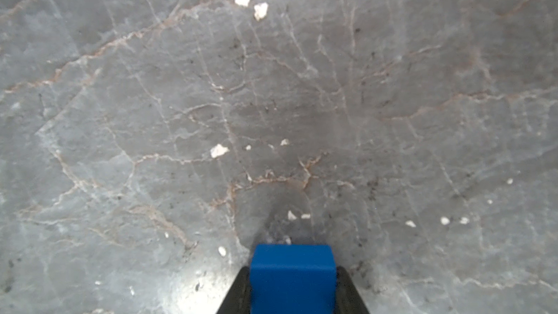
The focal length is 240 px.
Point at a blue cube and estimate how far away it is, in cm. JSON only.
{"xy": [293, 272], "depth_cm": 8.1}
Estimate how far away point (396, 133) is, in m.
0.092
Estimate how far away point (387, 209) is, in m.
0.095
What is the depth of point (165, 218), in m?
0.097
